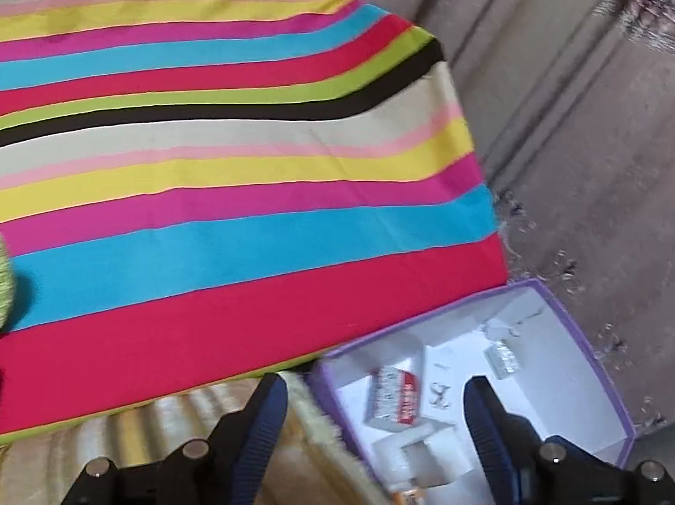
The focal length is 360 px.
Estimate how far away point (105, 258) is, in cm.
20.1
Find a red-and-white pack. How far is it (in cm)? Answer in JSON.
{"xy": [394, 398], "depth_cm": 32.8}
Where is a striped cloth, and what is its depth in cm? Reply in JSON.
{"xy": [195, 184], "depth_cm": 27.7}
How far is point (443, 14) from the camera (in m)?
0.520
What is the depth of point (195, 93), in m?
0.367
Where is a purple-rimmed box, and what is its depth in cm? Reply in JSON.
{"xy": [547, 389], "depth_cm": 42.0}
